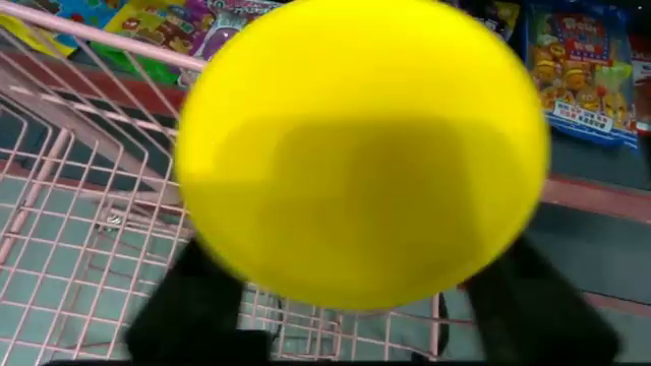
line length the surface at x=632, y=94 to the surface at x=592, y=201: 15 cm
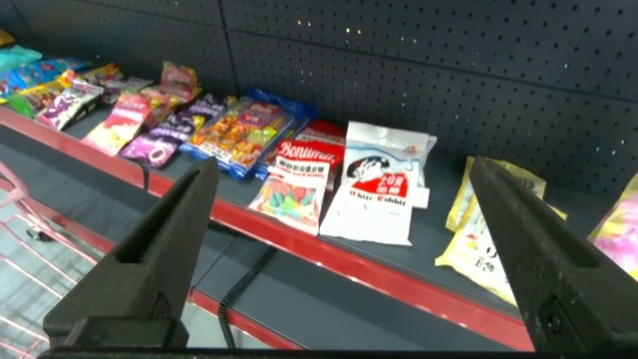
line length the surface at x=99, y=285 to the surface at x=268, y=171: 53 cm
